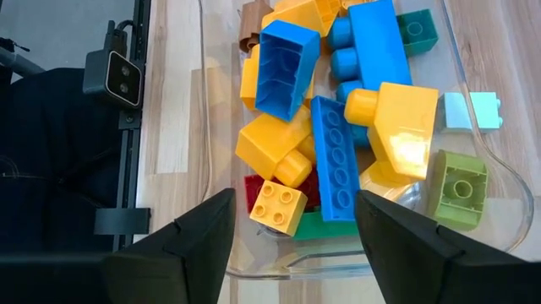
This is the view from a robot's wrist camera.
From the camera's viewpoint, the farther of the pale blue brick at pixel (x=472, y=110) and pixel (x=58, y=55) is pixel (x=58, y=55).
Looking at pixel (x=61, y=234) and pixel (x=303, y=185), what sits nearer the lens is pixel (x=303, y=185).
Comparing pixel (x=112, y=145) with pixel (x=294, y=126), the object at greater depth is pixel (x=112, y=145).
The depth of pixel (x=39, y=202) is 509 millimetres.
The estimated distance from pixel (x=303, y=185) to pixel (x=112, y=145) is 468 millimetres.
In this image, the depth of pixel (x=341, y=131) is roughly 212 millimetres.
